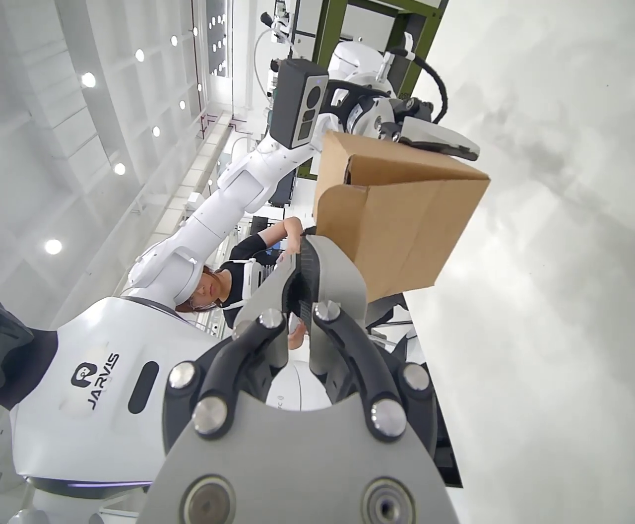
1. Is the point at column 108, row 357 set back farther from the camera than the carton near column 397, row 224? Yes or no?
Yes.
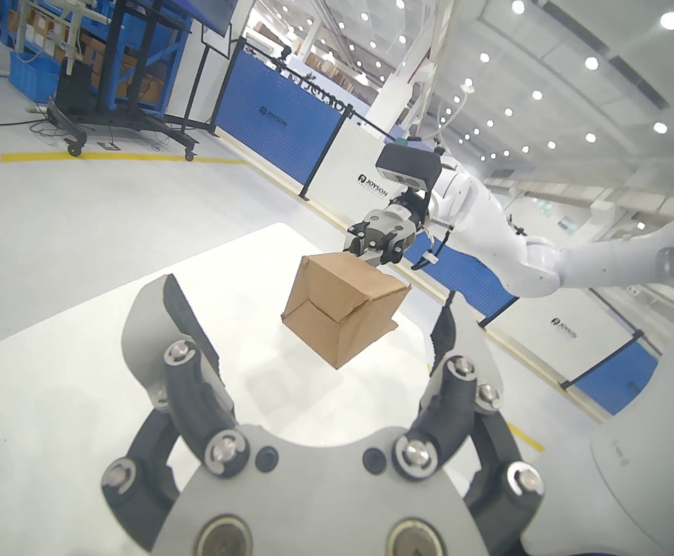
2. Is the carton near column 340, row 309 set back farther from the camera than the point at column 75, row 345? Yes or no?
No.
